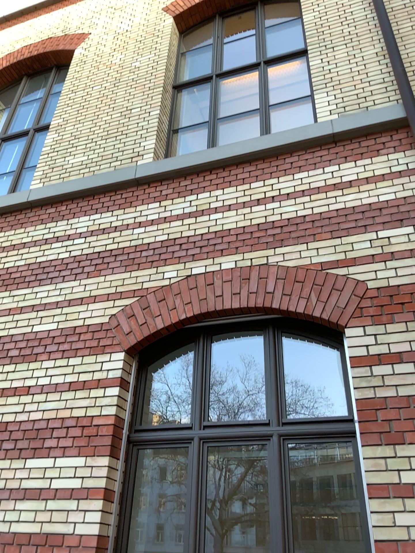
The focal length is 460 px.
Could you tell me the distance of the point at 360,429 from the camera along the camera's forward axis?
287 centimetres

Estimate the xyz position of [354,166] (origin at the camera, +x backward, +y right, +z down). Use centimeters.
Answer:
(-390, 125, -89)

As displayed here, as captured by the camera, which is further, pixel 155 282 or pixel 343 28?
pixel 343 28

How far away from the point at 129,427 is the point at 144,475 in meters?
0.60

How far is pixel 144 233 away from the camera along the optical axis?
4.29 meters

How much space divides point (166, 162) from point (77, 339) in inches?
76.8

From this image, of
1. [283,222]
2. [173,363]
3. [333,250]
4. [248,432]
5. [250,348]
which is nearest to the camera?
[248,432]

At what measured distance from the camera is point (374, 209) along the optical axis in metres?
3.59

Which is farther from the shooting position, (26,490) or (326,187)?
(326,187)

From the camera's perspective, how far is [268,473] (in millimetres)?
3078

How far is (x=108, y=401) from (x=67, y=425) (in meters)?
0.36

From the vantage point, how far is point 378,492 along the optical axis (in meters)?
2.62

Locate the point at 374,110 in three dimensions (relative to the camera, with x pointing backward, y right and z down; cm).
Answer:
(-411, 150, -144)

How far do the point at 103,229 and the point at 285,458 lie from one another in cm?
268

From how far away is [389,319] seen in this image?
3.09 meters

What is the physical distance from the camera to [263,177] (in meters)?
4.16

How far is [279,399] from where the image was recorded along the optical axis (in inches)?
131

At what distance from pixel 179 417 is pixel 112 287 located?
51.4 inches

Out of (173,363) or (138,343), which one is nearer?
(138,343)

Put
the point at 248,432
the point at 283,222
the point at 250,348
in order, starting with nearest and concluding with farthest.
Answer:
the point at 248,432, the point at 283,222, the point at 250,348

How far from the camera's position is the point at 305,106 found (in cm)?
459

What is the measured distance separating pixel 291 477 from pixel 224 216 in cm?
217

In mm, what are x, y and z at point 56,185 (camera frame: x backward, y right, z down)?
(-4973, -1629, -921)
